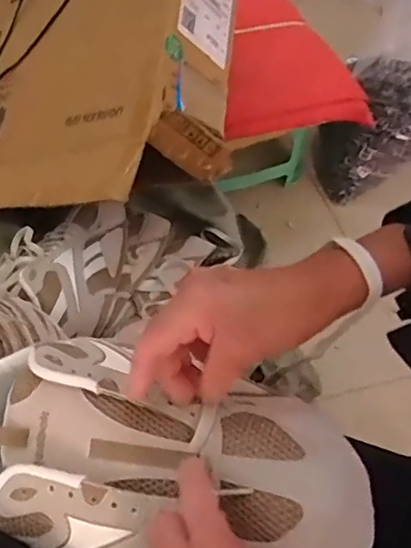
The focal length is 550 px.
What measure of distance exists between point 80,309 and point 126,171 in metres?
0.156

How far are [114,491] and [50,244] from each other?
14.61 inches

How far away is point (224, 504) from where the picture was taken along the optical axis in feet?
1.097

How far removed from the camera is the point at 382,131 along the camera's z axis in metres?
0.878

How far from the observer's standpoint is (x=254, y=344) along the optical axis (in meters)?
0.315

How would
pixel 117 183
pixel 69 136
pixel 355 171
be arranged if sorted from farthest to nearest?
pixel 355 171, pixel 69 136, pixel 117 183

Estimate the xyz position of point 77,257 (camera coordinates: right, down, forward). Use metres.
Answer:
(-0.146, -0.018, 0.614)

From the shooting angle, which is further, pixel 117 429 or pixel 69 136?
pixel 69 136

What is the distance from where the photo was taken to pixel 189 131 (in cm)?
61.0

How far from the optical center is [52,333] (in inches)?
20.80

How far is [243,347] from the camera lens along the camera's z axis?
1.033 feet

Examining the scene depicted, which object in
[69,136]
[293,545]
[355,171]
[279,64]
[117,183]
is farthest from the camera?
[355,171]

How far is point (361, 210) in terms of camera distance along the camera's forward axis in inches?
37.27

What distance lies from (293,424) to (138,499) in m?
0.100

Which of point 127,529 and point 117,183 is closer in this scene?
point 127,529

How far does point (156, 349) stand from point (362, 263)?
0.123m

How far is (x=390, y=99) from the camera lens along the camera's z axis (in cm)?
88.3

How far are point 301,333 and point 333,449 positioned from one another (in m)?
0.075

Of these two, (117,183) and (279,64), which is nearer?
(117,183)

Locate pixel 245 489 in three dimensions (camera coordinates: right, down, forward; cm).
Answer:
(1.9, 11.8, 33.1)

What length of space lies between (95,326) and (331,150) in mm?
522

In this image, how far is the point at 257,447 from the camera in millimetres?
341

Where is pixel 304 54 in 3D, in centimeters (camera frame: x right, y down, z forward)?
(14.4, -32.5, 81.4)
